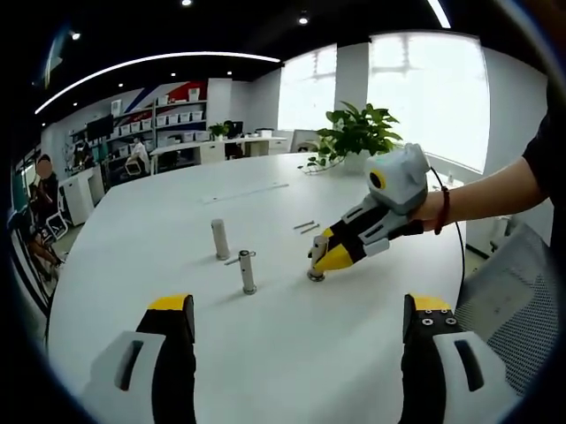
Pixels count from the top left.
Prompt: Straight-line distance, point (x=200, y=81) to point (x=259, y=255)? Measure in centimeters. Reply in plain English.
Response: Measured in 3D, the distance from point (x=200, y=81) to point (x=259, y=255) is 591 centimeters.

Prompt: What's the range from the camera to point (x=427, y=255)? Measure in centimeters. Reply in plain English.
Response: From where the picture was taken, point (x=427, y=255) is about 30 centimeters away.

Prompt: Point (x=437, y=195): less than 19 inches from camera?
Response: Yes.

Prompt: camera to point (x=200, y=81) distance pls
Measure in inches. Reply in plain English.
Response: Seen from the camera, point (x=200, y=81) lies at a depth of 151 inches.

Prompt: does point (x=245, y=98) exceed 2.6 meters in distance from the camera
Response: Yes.

